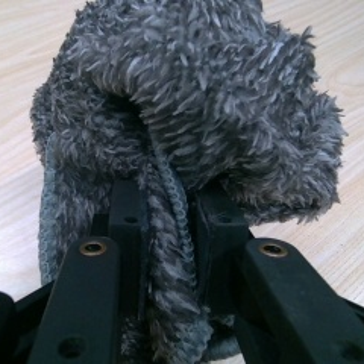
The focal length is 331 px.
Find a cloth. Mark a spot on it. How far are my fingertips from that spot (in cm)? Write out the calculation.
Where the fingertips would meet: pixel (163, 203), depth: about 11.4 cm
Cloth: pixel (193, 97), depth: about 7.7 cm
Ahead = object depth - fingertip depth = 7.7 - 11.4 = -3.7 cm
Right of the fingertips: about 0.4 cm
Down from the fingertips: about -2.7 cm
Total distance = sqrt(ahead^2 + right^2 + down^2) = sqrt((-3.7)^2 + 0.4^2 + (-2.7)^2) = 4.6 cm
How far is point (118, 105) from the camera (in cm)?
9.2
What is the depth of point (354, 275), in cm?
19.1
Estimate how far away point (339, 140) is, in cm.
9.1
